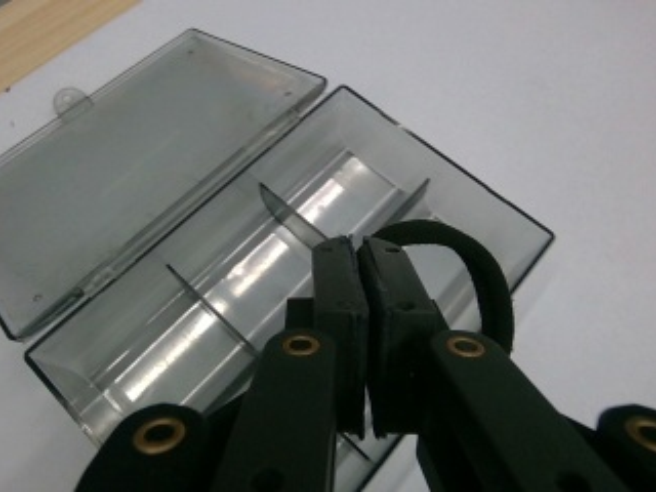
Seen from the camera, the divided tray at 333,195 lies at a depth of 24.3cm.
The distance from point 74,351 to the divided tray at 333,195 is 14.4cm.
The camera sees point 402,62 at a depth of 28.9cm.
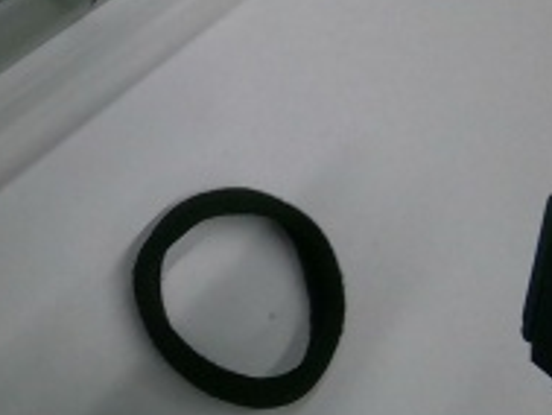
Seen from the camera, point 351,13 lies at a depth of 19.7cm.
The distance from point 430,71 to point 351,13 is 2.9cm.
The camera sees point 506,264 at a depth of 18.2cm.
